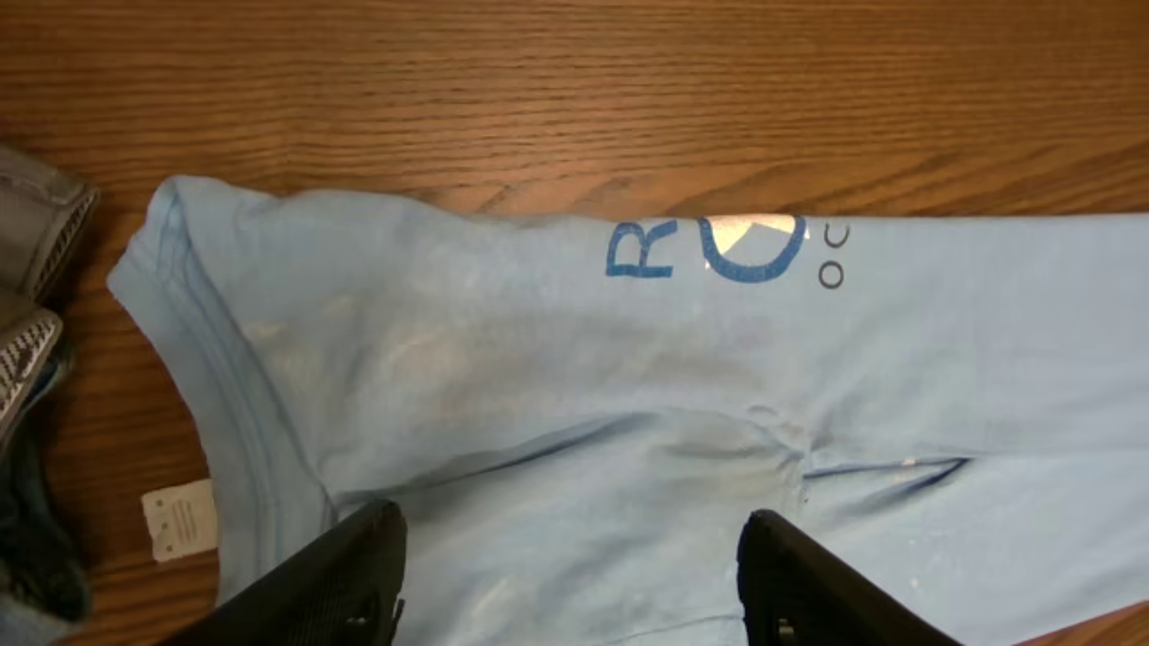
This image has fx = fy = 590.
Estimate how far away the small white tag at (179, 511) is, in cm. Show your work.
Real size ≈ 2.7 cm
Endpoints: (174, 487), (190, 555)
Size in the image = √((190 - 174)² + (555 - 487)²) = 70 px
Distance = focal length · real size / size in the image = 590 · 2.7 / 70 = 22.8 cm
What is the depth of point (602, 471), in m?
0.256
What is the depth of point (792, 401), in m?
0.280
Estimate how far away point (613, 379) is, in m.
0.257
